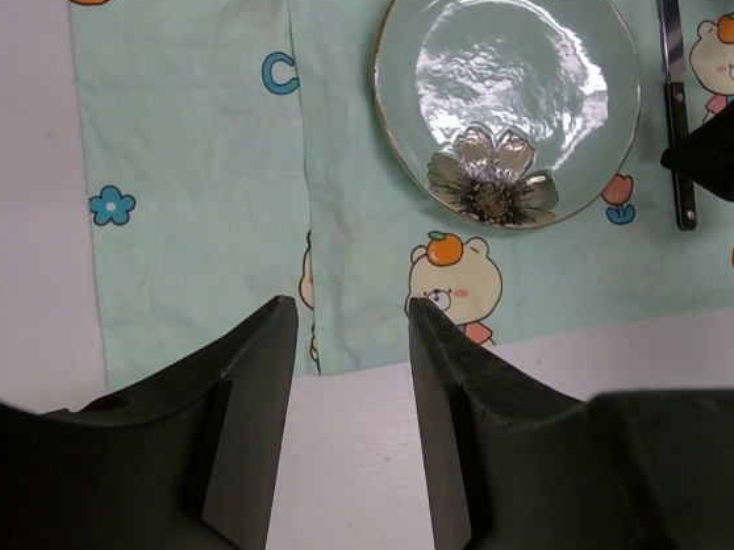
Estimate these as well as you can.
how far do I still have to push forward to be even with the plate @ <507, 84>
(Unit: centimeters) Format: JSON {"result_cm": 23.9}
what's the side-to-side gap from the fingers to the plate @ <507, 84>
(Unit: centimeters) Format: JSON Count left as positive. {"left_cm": -10.4}
